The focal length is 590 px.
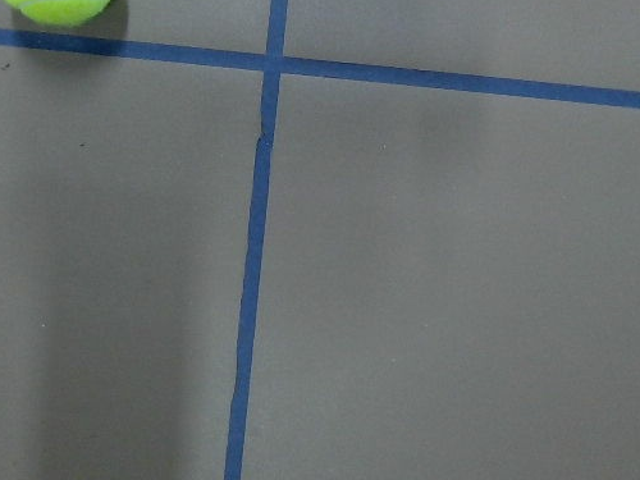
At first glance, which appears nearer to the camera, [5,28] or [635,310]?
[5,28]

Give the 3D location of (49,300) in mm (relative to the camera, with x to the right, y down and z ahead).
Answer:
(-164, 36, 354)

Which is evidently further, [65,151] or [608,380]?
[608,380]

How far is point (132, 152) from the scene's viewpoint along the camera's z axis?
35.0 centimetres

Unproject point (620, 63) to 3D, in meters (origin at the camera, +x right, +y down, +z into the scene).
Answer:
(0.182, -0.107, 0.361)

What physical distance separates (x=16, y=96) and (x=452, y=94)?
0.26 meters

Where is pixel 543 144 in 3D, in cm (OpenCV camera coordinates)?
(13.5, -5.8, 36.2)

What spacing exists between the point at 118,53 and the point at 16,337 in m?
0.18

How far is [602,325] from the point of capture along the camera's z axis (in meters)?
0.37

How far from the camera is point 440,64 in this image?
0.35 meters

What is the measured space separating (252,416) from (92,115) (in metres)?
0.21

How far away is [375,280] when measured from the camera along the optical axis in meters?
0.36

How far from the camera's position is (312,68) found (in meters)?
0.35

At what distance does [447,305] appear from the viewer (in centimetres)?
36.6

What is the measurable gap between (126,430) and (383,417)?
0.516 feet

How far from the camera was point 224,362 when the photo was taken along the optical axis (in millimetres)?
362

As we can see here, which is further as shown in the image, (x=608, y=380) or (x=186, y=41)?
(x=608, y=380)

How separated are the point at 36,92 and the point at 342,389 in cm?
25.8

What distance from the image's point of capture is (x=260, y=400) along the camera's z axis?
14.37 inches

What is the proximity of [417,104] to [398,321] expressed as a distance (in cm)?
13.2

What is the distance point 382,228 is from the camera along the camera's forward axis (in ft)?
1.18
